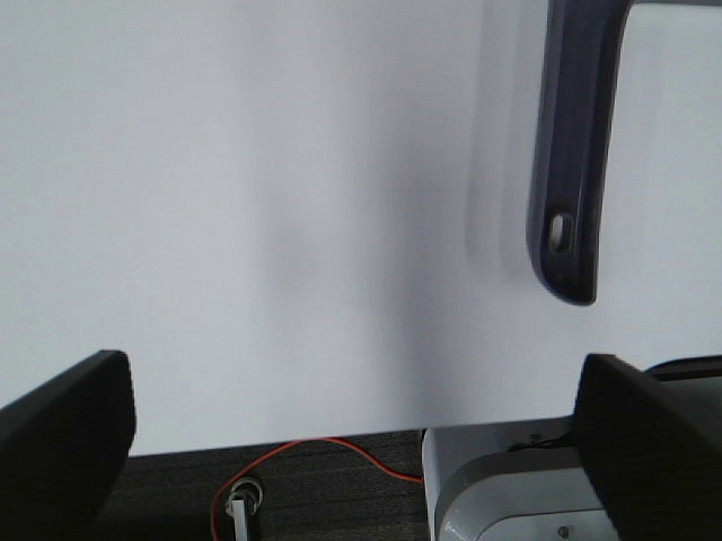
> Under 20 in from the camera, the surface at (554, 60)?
yes
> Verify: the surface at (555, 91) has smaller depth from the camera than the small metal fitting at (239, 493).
yes
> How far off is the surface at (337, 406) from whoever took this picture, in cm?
29.3 cm
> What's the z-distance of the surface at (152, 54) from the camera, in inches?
11.1 in
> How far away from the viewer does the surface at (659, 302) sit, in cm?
28.4 cm
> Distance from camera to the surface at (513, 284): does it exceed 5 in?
yes
